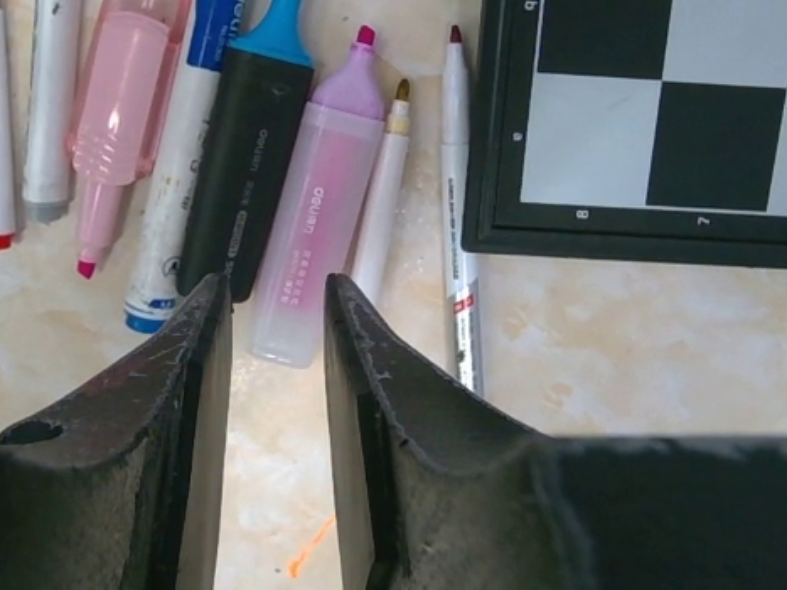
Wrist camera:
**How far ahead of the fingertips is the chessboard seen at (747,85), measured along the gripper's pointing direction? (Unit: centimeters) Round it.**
About 7 cm.

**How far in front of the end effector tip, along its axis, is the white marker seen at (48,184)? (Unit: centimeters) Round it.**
About 6 cm.

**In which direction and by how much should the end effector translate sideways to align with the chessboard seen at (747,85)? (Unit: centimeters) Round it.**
Right: 13 cm.

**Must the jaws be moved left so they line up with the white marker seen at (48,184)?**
Yes.

